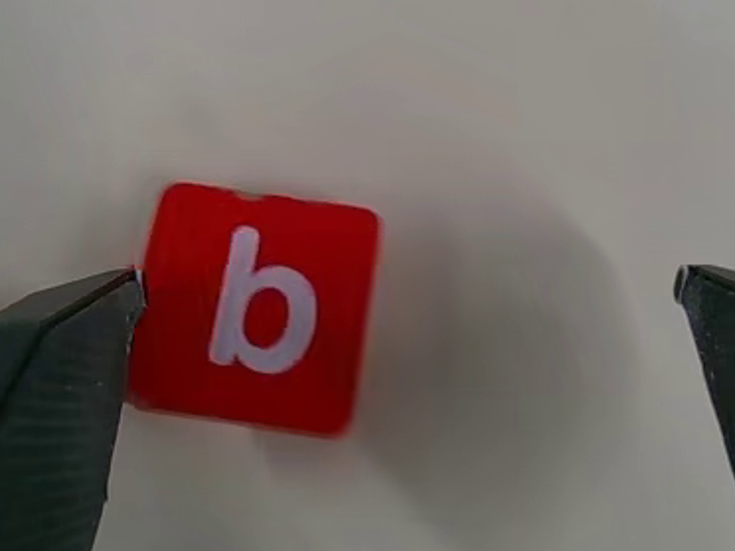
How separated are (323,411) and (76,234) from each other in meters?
0.05

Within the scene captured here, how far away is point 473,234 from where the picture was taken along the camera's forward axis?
118 mm

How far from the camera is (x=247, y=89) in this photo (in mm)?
126

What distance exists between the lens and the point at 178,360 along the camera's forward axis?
100mm

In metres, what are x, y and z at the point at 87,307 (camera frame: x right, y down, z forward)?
(-0.029, 0.003, 0.083)

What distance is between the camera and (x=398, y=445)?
10.9 cm

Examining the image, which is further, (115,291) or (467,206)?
(467,206)

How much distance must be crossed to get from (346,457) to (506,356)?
0.087ft

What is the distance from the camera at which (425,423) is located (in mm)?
110

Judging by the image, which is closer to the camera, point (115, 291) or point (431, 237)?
point (115, 291)

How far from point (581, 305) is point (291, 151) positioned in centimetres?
5.0

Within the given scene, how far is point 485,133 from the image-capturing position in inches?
4.85

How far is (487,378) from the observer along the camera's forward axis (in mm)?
111

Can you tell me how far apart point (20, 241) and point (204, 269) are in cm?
3.4

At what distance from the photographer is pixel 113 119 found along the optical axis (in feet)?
0.41

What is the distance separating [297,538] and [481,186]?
0.06 m

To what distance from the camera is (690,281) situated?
0.10 metres

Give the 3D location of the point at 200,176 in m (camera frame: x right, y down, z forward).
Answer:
(-0.026, -0.015, 0.121)

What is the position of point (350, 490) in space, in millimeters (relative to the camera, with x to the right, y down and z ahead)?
(-2, 29, 107)
